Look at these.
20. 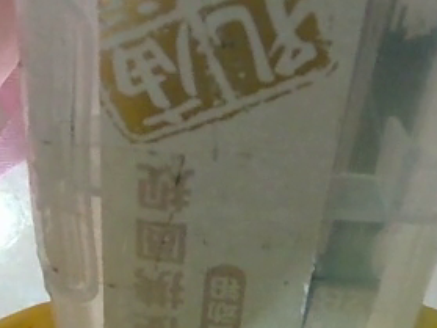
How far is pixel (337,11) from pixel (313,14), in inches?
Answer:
0.1
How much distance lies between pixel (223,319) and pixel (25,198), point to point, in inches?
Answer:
5.4
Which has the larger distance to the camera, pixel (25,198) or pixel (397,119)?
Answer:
pixel (25,198)
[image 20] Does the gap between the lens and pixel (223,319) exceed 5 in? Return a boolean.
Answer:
false
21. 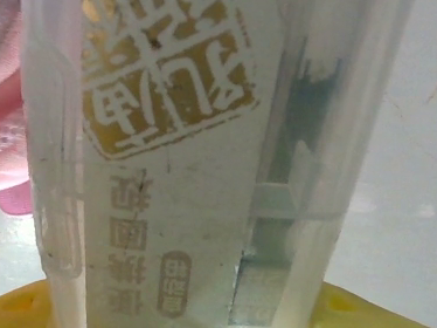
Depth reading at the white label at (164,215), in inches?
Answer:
2.8
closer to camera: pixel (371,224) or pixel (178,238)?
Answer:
pixel (178,238)
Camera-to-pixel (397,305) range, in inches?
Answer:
8.0
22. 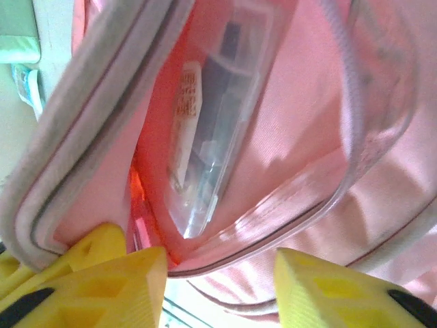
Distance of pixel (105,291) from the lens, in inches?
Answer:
2.9
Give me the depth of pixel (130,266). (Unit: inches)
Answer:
3.0
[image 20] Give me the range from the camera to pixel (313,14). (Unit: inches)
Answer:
2.3
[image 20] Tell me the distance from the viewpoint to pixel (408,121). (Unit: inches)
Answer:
2.6
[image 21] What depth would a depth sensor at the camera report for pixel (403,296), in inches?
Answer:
7.9
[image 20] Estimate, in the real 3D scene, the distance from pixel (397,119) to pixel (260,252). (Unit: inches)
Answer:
0.8
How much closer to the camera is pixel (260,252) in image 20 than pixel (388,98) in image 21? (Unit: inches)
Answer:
3.9
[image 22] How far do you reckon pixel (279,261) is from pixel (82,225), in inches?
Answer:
3.4
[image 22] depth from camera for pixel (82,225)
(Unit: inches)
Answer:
4.6
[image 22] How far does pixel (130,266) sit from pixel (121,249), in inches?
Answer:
2.3
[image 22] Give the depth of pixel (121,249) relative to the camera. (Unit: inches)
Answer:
5.1
